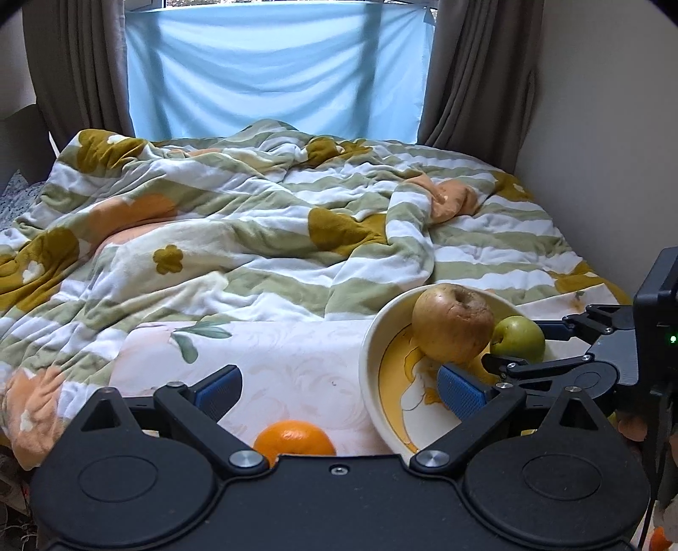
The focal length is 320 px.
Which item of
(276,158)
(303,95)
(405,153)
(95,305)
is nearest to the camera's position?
(95,305)

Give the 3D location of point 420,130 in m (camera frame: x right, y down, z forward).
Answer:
(0.363, -0.736, 1.237)

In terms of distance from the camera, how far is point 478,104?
41.85 inches

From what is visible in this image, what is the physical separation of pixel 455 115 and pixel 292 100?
0.695 meters

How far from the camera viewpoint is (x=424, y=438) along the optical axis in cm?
22.6

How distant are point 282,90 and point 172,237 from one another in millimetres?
923

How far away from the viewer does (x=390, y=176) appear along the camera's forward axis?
0.863 m

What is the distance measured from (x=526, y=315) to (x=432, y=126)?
1.146 m

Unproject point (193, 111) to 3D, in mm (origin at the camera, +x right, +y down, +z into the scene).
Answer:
(-641, -812, 1110)

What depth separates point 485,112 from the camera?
1.083m

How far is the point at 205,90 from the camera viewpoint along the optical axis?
1053 mm

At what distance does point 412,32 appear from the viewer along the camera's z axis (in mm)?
957

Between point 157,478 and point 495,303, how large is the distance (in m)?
0.316

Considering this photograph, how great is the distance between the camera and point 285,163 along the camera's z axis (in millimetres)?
893

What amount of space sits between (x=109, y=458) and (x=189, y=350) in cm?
23.7

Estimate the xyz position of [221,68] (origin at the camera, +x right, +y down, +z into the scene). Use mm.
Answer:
(-488, -950, 995)

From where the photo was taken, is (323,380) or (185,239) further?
(185,239)

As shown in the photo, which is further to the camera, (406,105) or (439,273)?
(406,105)

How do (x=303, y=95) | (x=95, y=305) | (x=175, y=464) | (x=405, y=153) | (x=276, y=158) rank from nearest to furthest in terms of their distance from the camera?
1. (x=175, y=464)
2. (x=95, y=305)
3. (x=276, y=158)
4. (x=405, y=153)
5. (x=303, y=95)

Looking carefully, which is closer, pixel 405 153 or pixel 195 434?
pixel 195 434

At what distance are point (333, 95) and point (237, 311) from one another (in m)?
1.102

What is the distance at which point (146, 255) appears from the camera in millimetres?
550

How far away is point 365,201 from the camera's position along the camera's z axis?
77.9 cm
